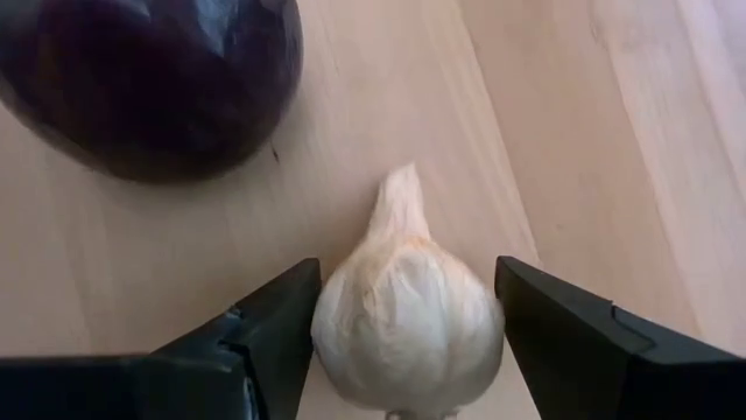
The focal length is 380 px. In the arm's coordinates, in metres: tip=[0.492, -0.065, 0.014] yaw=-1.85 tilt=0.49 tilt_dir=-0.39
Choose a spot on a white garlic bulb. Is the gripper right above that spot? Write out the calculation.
White garlic bulb: at (406, 314)
Spot straight below the gripper: (409, 277)
Offset right in the picture ≈ -0.004 m
Offset up in the picture ≈ -0.006 m
Picture right, in the arm's axes = (cos(yaw), sin(yaw)) = (cos(-1.85), sin(-1.85)) = (-0.276, -0.961)
Picture up, in the arm's axes = (-sin(yaw), cos(yaw)) = (0.961, -0.276)
Move = offset right × picture right + offset up × picture up = -0.004 × (-0.276, -0.961) + (-0.006) × (0.961, -0.276) = (-0.005, 0.005) m
Goal = tip + move = (0.492, -0.065) + (-0.005, 0.005) = (0.487, -0.060) m
Length of the move = √((-0.005)² + 0.005²) = 0.007 m
Lined up (within 0.02 m)? 0.007 < 0.02, so yes
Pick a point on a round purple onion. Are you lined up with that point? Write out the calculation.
Round purple onion: at (147, 76)
Spot straight below the gripper: (409, 277)
Offset right in the picture ≈ -0.056 m
Offset up in the picture ≈ 0.039 m
Picture right, in the arm's axes = (cos(yaw), sin(yaw)) = (cos(-1.85), sin(-1.85)) = (-0.276, -0.961)
Picture up, in the arm's axes = (-sin(yaw), cos(yaw)) = (0.961, -0.276)
Move = offset right × picture right + offset up × picture up = -0.056 × (-0.276, -0.961) + 0.039 × (0.961, -0.276) = (0.053, 0.043) m
Goal = tip + move = (0.492, -0.065) + (0.053, 0.043) = (0.545, -0.022) m
Length of the move = √(0.053² + 0.043²) = 0.068 m
Lined up (within 0.02 m)? 0.068 ≥ 0.02, so no
